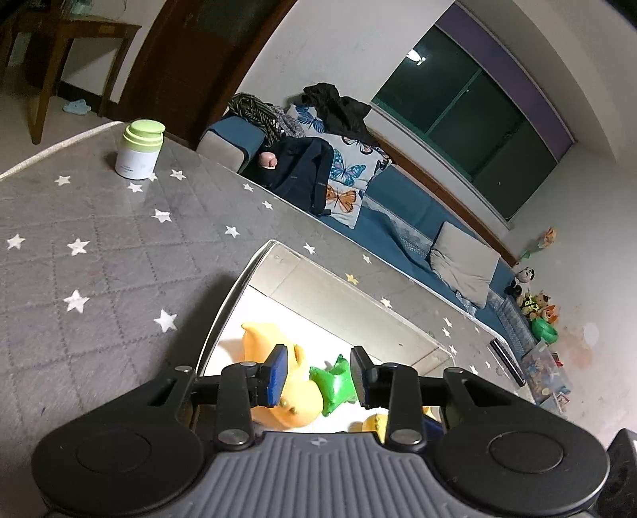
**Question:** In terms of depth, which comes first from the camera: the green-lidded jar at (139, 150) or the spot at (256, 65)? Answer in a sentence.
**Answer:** Comparing how far the green-lidded jar at (139, 150) and the spot at (256, 65) are from the camera, the nearer is the green-lidded jar at (139, 150).

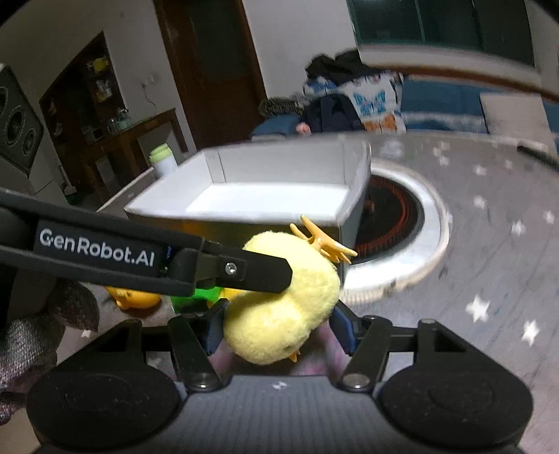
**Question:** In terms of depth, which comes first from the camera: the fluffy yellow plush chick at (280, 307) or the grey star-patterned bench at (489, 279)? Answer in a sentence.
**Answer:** Comparing how far the fluffy yellow plush chick at (280, 307) and the grey star-patterned bench at (489, 279) are from the camera, the nearer is the fluffy yellow plush chick.

